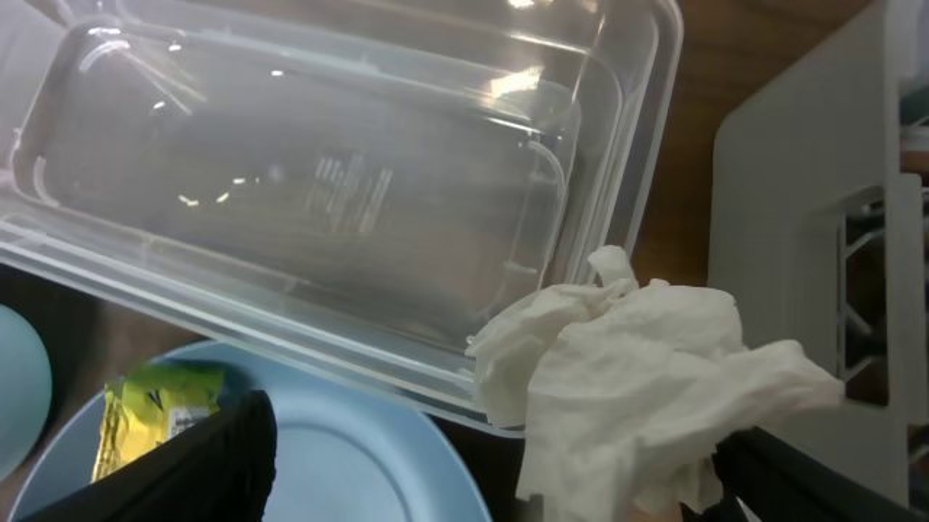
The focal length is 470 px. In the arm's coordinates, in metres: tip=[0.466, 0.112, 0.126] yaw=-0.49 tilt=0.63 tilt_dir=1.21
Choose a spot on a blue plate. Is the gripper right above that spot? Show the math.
Blue plate: at (369, 466)
Where the gripper would land: (487, 386)
Offset right in the picture: about -0.055 m
Offset up in the picture: about -0.037 m
Picture right, in the arm's axes = (cos(yaw), sin(yaw)) = (cos(-0.49), sin(-0.49)) = (0.882, -0.471)
Picture up, in the arm's axes = (-sin(yaw), cos(yaw)) = (0.471, 0.882)
Move = offset right * picture right + offset up * picture up = -0.055 * (0.882, -0.471) + (-0.037) * (0.471, 0.882) = (-0.066, -0.007) m
New position = tip + move = (0.466, 0.112) + (-0.066, -0.007) = (0.400, 0.105) m
Distance to move = sqrt((-0.066)^2 + (-0.007)^2) = 0.066 m
Lined up (within 0.02 m)? 0.066 >= 0.02, so no
